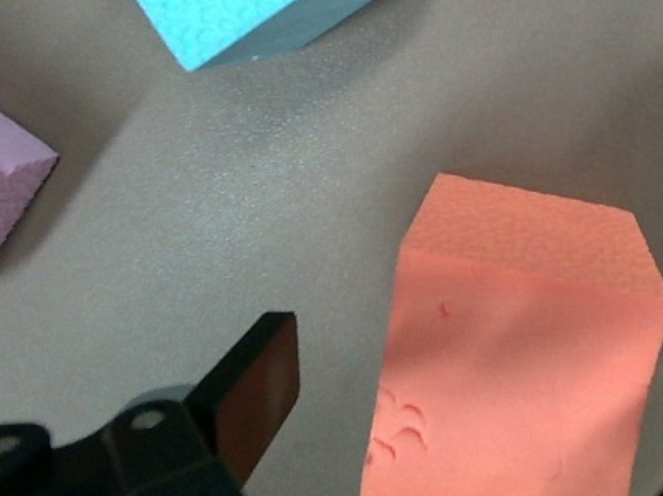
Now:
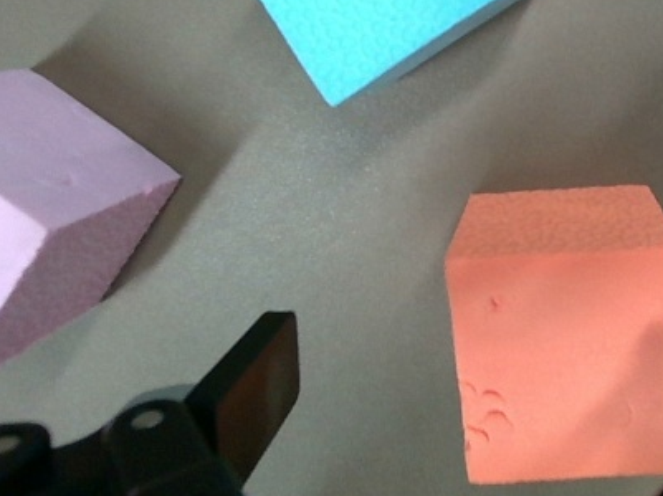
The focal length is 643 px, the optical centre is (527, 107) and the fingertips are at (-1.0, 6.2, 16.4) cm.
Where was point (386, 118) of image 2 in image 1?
[290, 90]
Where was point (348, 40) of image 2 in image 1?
out of view
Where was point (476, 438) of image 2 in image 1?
[381, 454]
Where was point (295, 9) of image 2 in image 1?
out of view
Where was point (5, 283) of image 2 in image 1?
out of view
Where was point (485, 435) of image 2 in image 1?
[391, 452]
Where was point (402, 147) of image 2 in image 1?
[310, 124]
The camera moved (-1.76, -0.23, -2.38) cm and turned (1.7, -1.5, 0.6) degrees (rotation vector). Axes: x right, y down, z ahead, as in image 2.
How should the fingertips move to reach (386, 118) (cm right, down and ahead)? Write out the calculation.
Same point in image 1: (290, 90)
Lens distortion: small
With the camera's turn undone = (290, 90) rotated by (-1.7, 1.5, -0.6) degrees = (309, 112)
Shift in x = 309 - 386 = -77 px
Pixels from centre = 309 - 527 = -218 px
Depth = (focal length × move right - pixels from centre × move ahead) / shift = (643 × (-1.76) - (-218) × (-2.38)) / (-77) = (-1131.68 - 518.84) / (-77) = -1650.52 / (-77) = 21.4 cm
Right of the camera = (x - centre x) × depth / focal length = (386 - 527) × 21.4 / 643 = -4.7 cm
Down from the camera = (y - centre y) × depth / focal length = (118 - 107) × 21.4 / 643 = 0.4 cm
From the fingertips = (right, down, depth) - fingertips = (-4.7, 0.4, 21.4) - (-1.0, 6.2, 16.4) = (-3.7, -5.8, 5.0) cm
If I closed now, would that point be between the fingertips? no
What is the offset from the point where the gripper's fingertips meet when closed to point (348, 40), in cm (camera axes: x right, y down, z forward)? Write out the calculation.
Same point in image 1: out of view, so can't triangulate
Depth by eye ≈ 15.0 cm
Right of the camera = (x - centre x) × depth / focal length = (348 - 527) × 15.0 / 643 = -4.2 cm
Down from the camera = (y - centre y) × depth / focal length = (40 - 107) × 15.0 / 643 = -1.6 cm
From the fingertips = (right, down, depth) - fingertips = (-4.2, -1.6, 15.0) - (-1.0, 6.2, 16.4) = (-3.2, -7.8, -1.4) cm
If I closed now, would that point be between the fingertips? no
